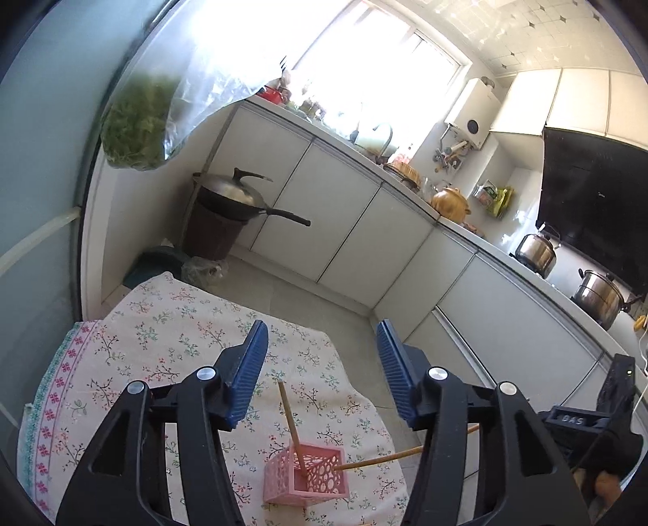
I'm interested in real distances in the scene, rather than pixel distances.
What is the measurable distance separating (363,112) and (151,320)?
177.1 cm

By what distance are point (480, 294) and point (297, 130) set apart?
3.453 ft

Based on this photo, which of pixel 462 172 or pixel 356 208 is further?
pixel 462 172

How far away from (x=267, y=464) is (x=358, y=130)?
66.52 inches

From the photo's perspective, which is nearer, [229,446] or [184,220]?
[229,446]

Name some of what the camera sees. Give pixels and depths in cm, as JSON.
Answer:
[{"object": "pink perforated basket", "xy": [311, 474], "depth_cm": 25.1}, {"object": "floral tablecloth", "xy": [162, 336], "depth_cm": 35.7}, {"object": "covered wok", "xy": [235, 194], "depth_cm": 84.4}]

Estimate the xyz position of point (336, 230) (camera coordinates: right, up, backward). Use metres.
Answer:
(0.065, 0.173, -1.254)

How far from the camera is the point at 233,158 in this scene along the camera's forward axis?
1.023 meters

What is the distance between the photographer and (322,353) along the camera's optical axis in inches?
22.77

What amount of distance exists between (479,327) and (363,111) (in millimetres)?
1559

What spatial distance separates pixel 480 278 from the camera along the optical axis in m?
0.889

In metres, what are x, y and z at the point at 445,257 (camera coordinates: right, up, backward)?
(0.600, 0.036, -1.133)

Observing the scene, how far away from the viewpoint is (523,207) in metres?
1.277

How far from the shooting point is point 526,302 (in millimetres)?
646

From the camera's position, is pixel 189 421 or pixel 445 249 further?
pixel 445 249

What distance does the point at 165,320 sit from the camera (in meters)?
0.384

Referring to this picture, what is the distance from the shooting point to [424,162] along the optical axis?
1.664m

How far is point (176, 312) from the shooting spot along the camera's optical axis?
41.5 cm
